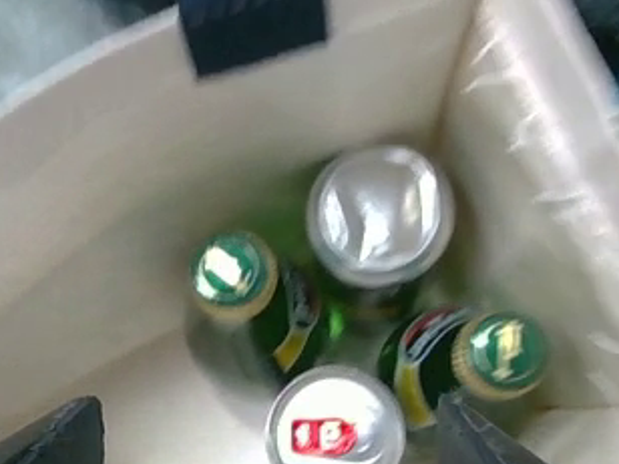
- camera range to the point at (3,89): 477 mm
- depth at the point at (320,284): 351 mm
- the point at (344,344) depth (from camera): 401 mm
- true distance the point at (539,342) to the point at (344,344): 165 mm
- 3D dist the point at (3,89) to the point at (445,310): 308 mm
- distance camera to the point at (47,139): 211 mm
